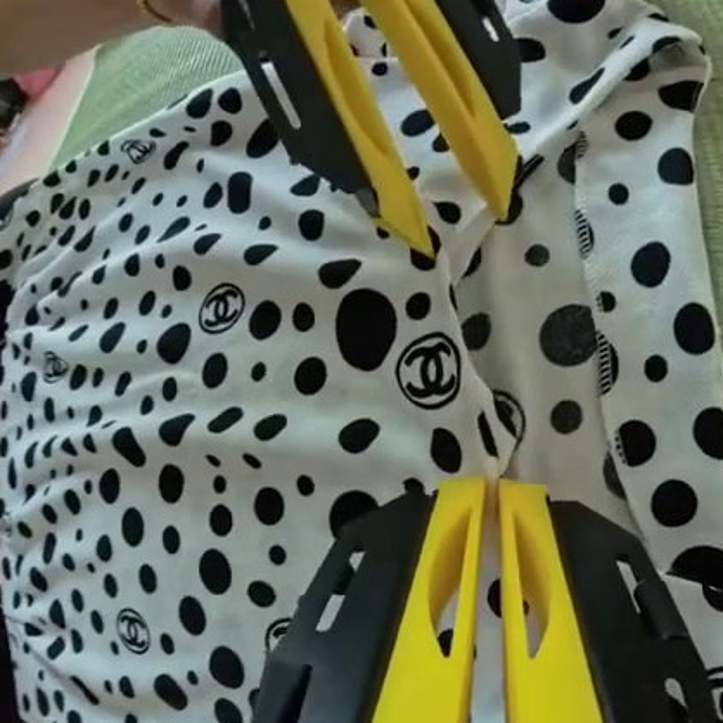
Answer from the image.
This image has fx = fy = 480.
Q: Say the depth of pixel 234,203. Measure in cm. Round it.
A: 33 cm
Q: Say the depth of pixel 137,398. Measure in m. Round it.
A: 0.34 m
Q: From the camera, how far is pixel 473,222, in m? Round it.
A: 0.23 m
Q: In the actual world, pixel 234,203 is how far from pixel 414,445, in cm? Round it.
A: 22 cm
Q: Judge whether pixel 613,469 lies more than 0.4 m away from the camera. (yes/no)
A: no
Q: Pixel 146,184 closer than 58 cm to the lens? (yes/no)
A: yes
